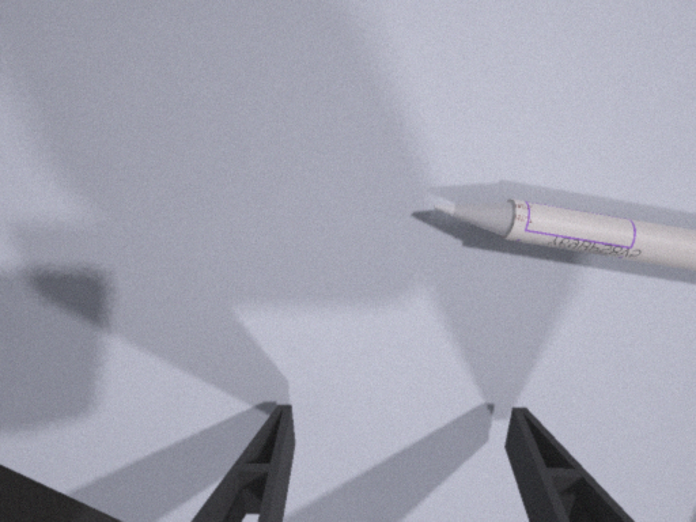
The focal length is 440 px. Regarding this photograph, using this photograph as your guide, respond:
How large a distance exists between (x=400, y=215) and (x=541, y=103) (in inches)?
1.51

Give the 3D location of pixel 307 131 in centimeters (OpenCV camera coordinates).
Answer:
(-0.9, -2.9, 9.8)

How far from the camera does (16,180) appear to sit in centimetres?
10.5

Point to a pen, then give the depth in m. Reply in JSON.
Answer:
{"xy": [581, 231], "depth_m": 0.098}

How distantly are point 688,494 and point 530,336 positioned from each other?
91mm

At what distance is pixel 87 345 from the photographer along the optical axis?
0.416ft

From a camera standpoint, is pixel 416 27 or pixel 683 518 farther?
pixel 683 518

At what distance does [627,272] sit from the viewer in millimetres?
113

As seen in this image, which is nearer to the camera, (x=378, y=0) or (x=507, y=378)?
(x=378, y=0)

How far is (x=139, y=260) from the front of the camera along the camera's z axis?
114 mm

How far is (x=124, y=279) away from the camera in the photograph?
117 mm

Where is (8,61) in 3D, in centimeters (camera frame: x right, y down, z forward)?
(-7.1, -4.2, 9.3)

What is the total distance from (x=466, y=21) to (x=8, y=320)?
138 millimetres

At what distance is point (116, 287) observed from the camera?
11.8 centimetres

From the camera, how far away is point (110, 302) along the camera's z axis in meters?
0.120

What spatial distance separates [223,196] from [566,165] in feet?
0.260

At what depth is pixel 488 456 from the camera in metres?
0.144

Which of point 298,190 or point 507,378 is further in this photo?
point 507,378
